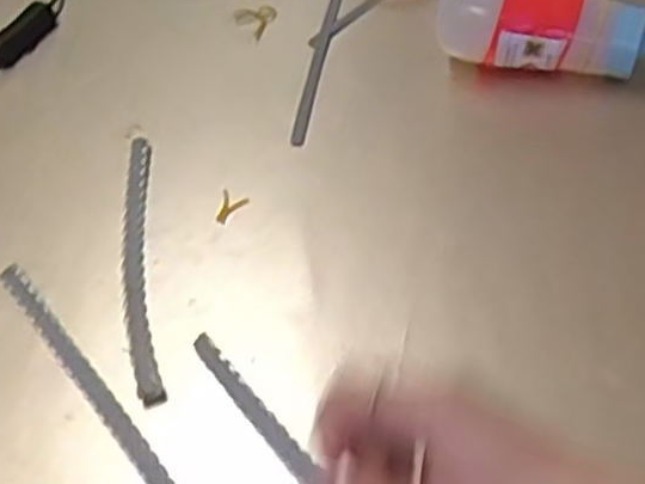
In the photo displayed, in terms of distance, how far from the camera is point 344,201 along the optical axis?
55.0 centimetres

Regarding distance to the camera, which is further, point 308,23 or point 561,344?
point 308,23

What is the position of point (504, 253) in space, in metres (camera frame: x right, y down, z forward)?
(0.105, 0.007, 0.523)

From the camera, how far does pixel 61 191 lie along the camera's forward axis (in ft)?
1.931

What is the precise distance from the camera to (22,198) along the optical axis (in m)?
0.588

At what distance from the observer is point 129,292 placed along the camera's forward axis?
530mm

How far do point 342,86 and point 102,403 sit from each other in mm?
256

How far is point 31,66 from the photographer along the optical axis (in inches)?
26.07

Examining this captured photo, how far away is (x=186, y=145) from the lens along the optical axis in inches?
23.60

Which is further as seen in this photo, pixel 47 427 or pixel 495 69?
pixel 495 69

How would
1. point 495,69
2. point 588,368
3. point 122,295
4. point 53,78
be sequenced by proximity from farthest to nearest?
point 53,78 > point 495,69 > point 122,295 > point 588,368

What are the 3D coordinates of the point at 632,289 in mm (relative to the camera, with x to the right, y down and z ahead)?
(170, 26, 501)

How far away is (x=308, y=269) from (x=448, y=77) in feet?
0.539

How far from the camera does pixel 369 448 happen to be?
371 millimetres

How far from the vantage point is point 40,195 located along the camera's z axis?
59.1 cm

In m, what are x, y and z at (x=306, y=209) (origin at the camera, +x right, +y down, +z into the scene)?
(-0.010, -0.020, 0.553)

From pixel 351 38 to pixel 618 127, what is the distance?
0.189 metres

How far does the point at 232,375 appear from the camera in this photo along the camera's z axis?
488 mm

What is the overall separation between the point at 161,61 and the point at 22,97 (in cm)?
10.3

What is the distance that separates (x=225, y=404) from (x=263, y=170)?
16.2 cm

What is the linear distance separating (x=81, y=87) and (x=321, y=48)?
176mm

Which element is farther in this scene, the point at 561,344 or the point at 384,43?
the point at 384,43

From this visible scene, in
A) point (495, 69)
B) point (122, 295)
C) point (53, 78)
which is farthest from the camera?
point (53, 78)
